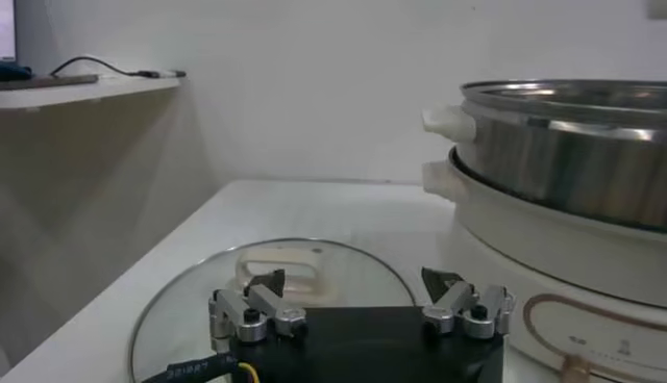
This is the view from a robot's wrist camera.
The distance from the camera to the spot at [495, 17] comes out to 57.7 centimetres.
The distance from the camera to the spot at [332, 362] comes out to 13.5 centimetres.
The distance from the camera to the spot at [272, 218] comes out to 56.2 centimetres.
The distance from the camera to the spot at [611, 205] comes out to 21.8 centimetres.
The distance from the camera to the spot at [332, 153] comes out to 70.3 centimetres.
